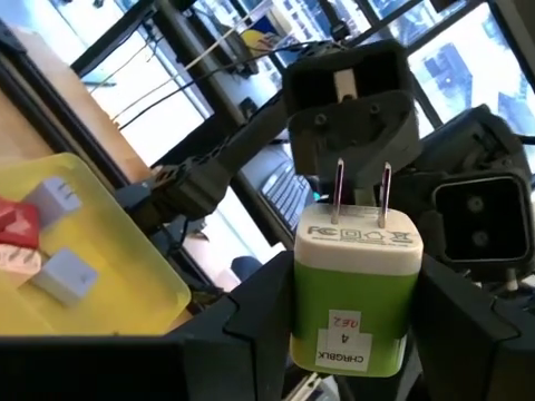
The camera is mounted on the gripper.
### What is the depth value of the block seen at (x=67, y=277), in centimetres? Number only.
41.0

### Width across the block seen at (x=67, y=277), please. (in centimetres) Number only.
5.6

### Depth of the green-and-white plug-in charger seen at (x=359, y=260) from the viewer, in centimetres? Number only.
8.7

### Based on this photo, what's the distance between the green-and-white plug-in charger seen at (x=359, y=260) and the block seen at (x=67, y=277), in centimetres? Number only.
44.2

